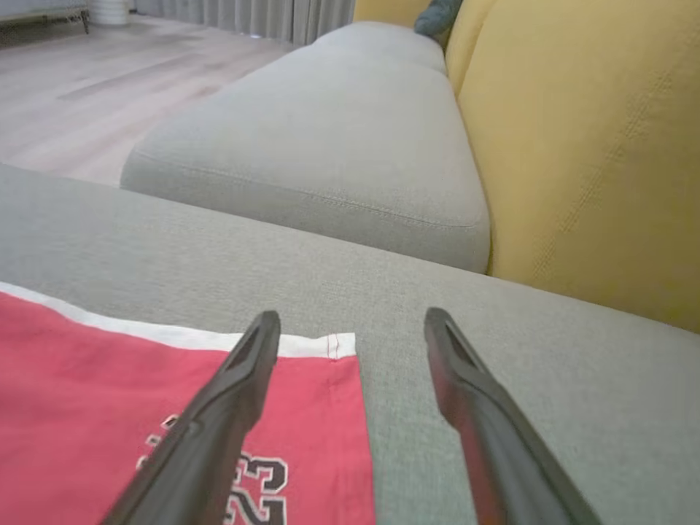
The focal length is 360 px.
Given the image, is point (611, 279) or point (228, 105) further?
point (228, 105)

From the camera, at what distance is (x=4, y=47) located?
1992 millimetres

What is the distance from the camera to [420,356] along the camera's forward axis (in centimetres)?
23.7

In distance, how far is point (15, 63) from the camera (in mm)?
1788

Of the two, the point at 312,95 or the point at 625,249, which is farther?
the point at 312,95

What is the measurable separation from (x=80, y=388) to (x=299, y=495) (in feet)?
0.346

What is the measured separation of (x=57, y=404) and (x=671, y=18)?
536 mm

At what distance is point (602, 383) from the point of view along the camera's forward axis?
0.253 meters

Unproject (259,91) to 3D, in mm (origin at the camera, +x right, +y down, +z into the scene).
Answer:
(-177, -331, 721)

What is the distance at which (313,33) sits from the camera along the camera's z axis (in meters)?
3.292

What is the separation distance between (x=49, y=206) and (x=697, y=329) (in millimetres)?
734

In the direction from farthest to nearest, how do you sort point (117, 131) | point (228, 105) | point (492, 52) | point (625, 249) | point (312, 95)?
point (117, 131) → point (492, 52) → point (312, 95) → point (228, 105) → point (625, 249)

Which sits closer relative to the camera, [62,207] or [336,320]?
[336,320]

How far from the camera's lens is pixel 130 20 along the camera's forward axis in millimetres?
3077

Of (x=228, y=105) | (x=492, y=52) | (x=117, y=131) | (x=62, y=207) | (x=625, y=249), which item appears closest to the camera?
(x=62, y=207)

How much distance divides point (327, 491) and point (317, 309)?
12.5 centimetres

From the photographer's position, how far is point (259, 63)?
8.210 ft

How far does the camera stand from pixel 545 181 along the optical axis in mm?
457

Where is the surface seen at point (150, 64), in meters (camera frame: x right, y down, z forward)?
(-1.138, -1.128, 2.094)

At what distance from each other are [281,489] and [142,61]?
2.602 meters

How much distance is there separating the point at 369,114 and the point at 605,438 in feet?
2.096

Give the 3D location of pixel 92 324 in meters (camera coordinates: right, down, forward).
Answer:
(-0.139, 0.034, 0.188)

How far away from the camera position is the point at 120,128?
1.362m
